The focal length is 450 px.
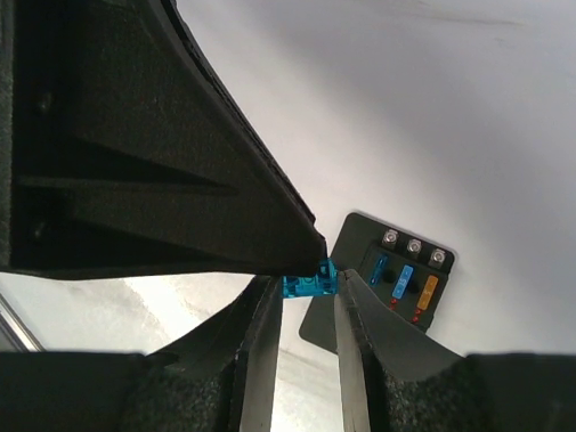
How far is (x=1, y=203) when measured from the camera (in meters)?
0.095

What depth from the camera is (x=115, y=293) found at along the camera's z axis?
12.29 inches

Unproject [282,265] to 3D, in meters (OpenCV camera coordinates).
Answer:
(-0.001, 0.014, 0.129)

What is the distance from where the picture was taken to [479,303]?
0.861ft

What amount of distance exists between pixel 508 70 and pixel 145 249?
0.825 feet

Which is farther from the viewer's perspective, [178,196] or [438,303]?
[438,303]

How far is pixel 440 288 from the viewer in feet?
0.819

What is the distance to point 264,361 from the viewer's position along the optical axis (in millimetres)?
105

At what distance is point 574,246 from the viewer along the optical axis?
25.3 centimetres

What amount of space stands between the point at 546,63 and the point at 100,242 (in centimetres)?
27.4

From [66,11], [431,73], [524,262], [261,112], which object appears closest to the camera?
[66,11]

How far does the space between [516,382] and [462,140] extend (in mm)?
265

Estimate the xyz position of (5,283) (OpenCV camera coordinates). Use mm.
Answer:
(-206, 49, 337)

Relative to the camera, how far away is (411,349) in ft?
0.258

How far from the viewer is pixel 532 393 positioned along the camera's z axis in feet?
0.100

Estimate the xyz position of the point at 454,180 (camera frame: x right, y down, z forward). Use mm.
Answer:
(103, -22, 271)

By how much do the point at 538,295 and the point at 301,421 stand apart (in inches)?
6.47

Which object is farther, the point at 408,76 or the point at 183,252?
the point at 408,76

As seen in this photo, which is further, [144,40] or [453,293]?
[453,293]

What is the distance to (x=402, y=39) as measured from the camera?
0.285 m

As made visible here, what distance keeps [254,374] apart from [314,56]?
0.249m

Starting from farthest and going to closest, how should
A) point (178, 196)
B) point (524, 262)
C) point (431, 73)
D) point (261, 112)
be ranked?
point (261, 112), point (431, 73), point (524, 262), point (178, 196)

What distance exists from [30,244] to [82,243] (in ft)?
0.035
